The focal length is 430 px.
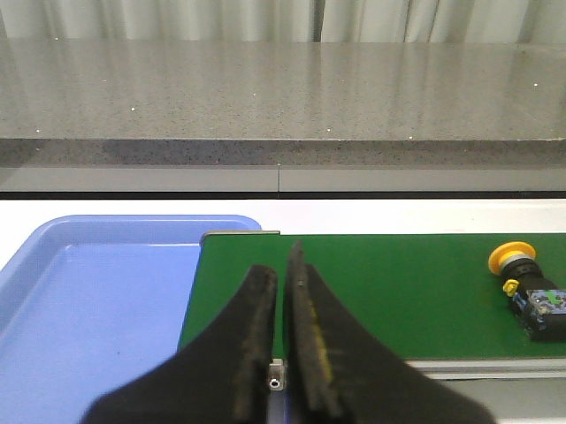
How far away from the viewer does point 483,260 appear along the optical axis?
15.82 inches

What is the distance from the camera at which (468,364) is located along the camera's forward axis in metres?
0.311

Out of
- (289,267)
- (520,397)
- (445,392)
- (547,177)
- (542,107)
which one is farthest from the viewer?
(542,107)

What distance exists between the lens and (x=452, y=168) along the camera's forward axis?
0.607 meters

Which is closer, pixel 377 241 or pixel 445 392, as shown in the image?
pixel 445 392

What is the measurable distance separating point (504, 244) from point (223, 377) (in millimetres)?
421

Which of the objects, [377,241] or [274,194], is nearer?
[377,241]

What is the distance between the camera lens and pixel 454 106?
2.312 feet

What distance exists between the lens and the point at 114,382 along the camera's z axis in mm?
362

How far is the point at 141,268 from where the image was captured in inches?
19.12

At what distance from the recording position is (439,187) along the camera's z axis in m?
0.626

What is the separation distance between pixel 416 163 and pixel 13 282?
19.62 inches

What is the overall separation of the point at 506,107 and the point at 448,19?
491mm

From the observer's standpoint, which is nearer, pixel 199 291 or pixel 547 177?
pixel 199 291

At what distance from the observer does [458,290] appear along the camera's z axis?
0.369 m

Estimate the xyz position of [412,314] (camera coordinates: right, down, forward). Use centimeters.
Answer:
(10.2, 9.7, 34.4)

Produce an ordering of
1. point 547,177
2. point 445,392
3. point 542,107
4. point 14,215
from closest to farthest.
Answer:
point 445,392, point 14,215, point 547,177, point 542,107

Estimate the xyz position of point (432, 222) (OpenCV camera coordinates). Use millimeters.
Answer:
(198, 40, 581)

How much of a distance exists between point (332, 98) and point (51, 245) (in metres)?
0.476

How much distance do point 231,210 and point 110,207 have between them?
16.7cm

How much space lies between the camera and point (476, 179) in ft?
2.029

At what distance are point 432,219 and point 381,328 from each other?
289 millimetres

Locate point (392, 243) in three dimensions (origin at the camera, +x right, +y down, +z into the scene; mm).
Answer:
(106, 50, 424)
